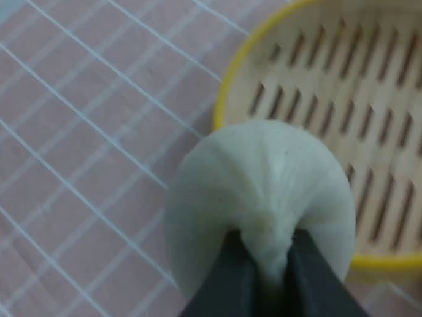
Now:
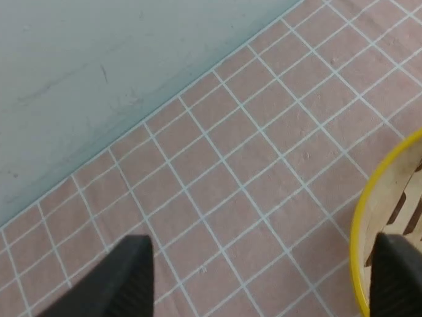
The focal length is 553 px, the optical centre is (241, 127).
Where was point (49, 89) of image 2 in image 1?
out of view
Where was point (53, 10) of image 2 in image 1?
out of view
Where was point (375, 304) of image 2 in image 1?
on the gripper
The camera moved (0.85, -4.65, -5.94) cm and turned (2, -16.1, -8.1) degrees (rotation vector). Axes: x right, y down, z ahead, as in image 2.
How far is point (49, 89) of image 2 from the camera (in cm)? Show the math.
Match in image 1: out of view, so can't triangulate
Estimated depth: about 50.1 cm
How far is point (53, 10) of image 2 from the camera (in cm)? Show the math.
Match in image 1: out of view, so can't triangulate
Estimated depth: about 45.3 cm
